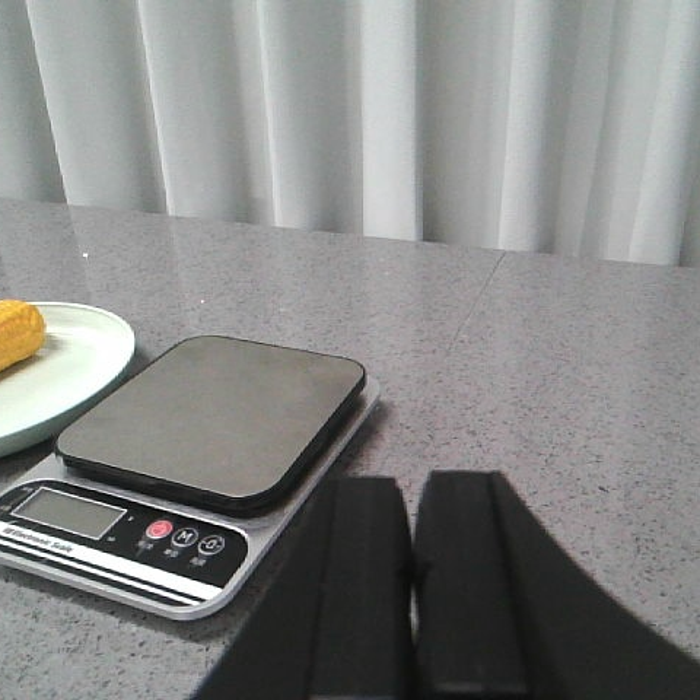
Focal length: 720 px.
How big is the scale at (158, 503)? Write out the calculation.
True size ≈ 19.4 cm
Edge pixels: (71, 586), (320, 355)
Apparent size = sqrt((320 - 71)^2 + (586 - 355)^2) = 340 px
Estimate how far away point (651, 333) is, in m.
0.568
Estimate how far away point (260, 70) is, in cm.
75.7
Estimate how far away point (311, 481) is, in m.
0.378
